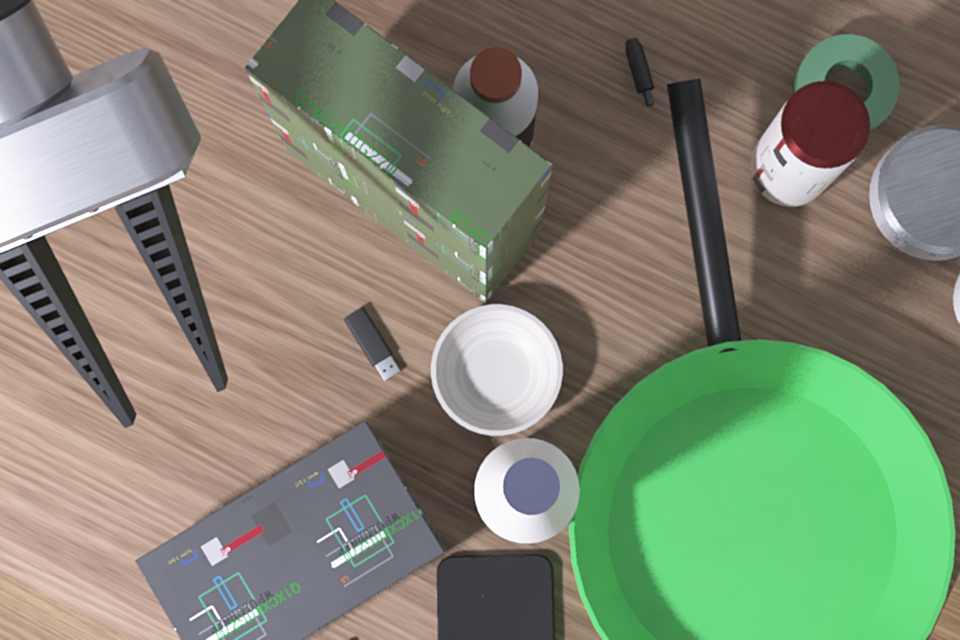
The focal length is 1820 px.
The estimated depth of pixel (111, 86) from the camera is 81.0 cm.
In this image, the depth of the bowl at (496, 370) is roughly 118.7 cm.
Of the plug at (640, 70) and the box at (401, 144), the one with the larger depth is the plug.
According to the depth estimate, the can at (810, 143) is 107.1 cm from the camera.
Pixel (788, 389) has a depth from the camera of 118.1 cm.
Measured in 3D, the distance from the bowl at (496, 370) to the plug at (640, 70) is 21.9 cm.
